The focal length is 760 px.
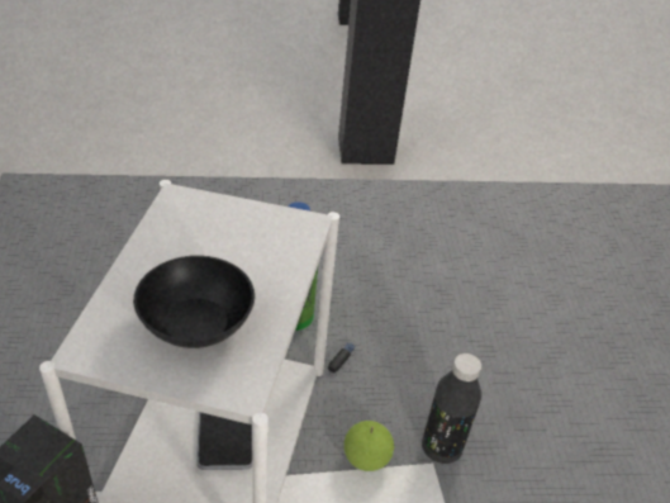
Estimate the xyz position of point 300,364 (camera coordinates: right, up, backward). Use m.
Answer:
(-0.048, -0.156, -1.046)

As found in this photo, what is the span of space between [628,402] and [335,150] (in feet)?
5.553

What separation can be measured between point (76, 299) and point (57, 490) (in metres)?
0.457

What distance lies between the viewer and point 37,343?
3.444ft

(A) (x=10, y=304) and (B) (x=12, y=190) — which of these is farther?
(B) (x=12, y=190)

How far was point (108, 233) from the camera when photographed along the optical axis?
1.235 m

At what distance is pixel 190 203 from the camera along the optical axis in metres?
0.865

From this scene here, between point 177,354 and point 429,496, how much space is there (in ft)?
1.312

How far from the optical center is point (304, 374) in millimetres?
1033

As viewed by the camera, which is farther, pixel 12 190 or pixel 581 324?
pixel 12 190

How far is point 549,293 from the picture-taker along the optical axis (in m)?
1.209

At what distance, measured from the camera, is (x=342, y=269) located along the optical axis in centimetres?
121.4

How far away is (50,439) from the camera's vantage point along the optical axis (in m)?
0.716

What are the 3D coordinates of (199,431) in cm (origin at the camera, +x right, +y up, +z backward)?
(-17.1, -22.6, -94.0)

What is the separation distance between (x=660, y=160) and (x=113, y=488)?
7.719 ft

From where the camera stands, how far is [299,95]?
9.370 feet
